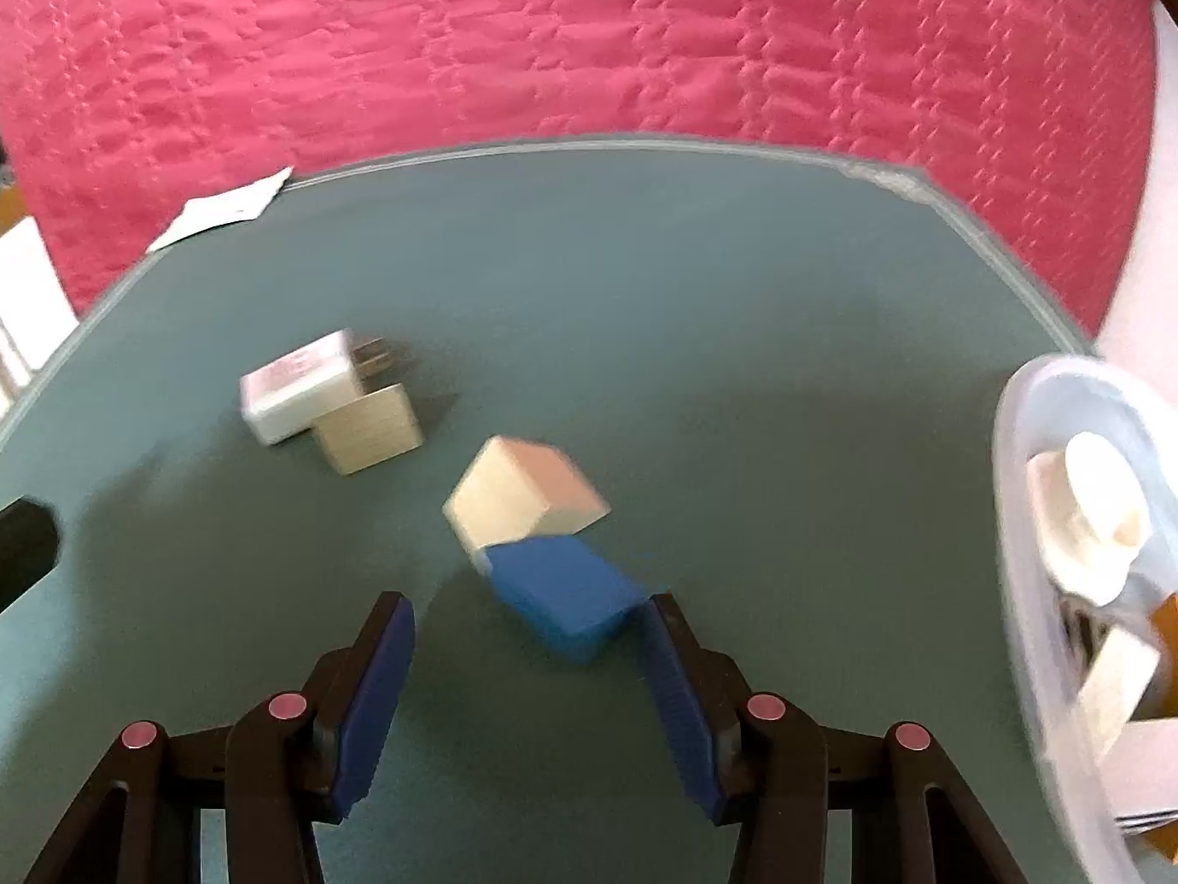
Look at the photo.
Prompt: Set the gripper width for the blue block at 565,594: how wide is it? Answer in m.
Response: ~0.033 m

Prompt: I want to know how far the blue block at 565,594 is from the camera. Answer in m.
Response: ~0.116 m

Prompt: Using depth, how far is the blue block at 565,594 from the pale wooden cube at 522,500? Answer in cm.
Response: ~2.7 cm

